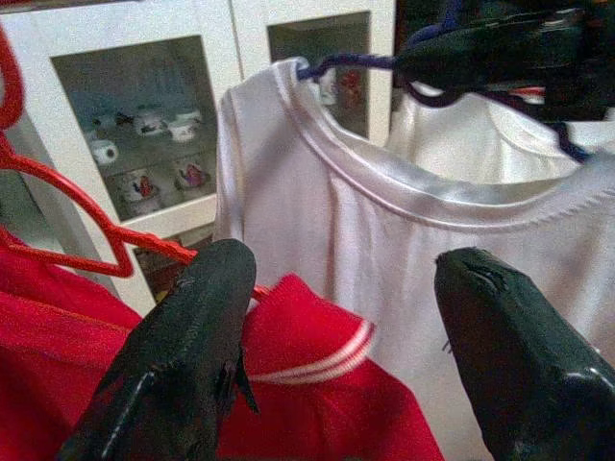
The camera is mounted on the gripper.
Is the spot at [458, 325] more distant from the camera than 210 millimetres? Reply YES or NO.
NO

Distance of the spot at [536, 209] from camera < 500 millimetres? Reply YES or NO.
YES

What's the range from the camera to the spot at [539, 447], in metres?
about 0.063 metres

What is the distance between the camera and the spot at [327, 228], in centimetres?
about 30.4 centimetres

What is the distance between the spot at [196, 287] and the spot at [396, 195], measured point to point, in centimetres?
about 21.6 centimetres

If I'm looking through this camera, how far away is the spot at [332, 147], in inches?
about 10.9 inches

